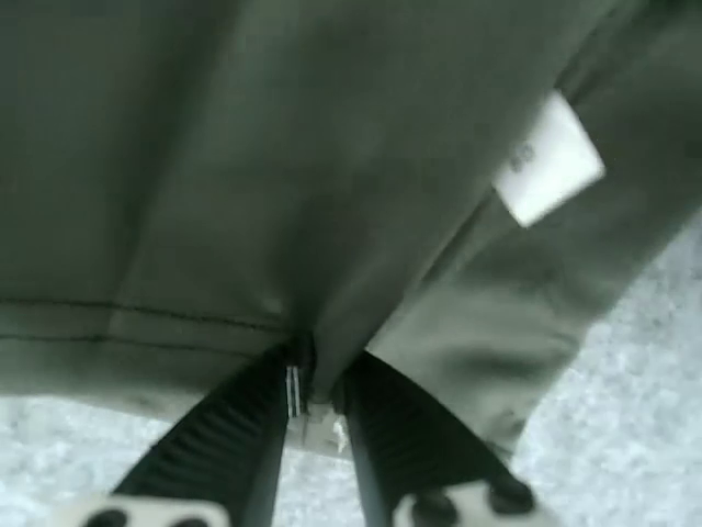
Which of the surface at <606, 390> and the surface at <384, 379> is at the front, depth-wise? The surface at <384, 379>.
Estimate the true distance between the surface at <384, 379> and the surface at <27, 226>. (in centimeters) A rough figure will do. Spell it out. Eight centimetres.
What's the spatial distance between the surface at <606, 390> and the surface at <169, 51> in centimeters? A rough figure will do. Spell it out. Fifteen centimetres.
